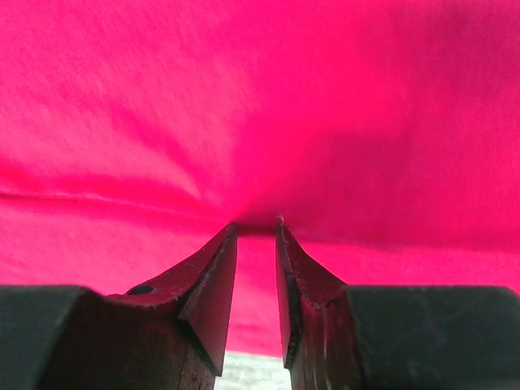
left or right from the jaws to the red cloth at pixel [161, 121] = left
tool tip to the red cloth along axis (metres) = 0.022
